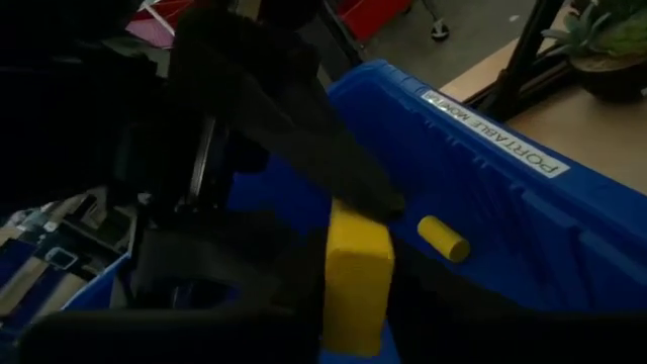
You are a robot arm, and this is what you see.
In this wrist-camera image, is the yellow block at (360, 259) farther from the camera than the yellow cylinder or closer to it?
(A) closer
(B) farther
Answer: A
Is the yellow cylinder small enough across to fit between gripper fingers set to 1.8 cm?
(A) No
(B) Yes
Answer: A
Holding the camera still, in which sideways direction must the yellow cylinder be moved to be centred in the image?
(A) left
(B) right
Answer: A
